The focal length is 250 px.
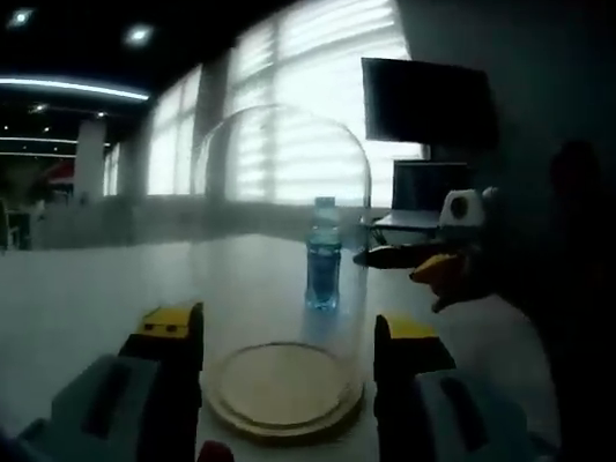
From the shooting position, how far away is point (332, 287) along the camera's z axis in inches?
17.19

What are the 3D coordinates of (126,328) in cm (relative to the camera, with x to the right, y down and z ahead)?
(-28.2, 16.6, 28.8)

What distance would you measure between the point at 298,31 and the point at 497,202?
2013 mm

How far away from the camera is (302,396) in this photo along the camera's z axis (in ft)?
0.67

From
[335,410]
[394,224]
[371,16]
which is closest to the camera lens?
[335,410]

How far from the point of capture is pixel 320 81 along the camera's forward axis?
56.41 inches

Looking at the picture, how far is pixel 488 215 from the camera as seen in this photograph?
0.24 meters

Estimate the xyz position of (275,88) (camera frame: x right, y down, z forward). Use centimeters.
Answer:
(-24.4, -110.5, 166.4)

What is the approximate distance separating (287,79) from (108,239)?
5.275ft

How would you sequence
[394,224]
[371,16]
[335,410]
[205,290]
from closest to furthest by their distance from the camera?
[335,410], [205,290], [394,224], [371,16]

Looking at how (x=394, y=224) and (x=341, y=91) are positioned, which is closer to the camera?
(x=394, y=224)

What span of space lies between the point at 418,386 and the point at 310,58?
1.90m

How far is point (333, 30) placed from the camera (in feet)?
4.31

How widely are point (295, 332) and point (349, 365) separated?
13.0 cm

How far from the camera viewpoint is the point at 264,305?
1.551 feet

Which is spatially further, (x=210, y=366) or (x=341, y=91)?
(x=341, y=91)

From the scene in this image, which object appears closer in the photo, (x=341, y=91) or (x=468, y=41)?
(x=468, y=41)

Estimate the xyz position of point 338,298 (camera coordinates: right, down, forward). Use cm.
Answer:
(5.7, 12.8, 44.9)

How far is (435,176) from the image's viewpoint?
3.058 ft

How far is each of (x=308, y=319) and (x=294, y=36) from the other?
2.04m

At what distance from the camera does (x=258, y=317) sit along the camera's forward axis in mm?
419

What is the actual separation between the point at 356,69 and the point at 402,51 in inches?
12.84

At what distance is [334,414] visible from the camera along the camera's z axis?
0.588 feet
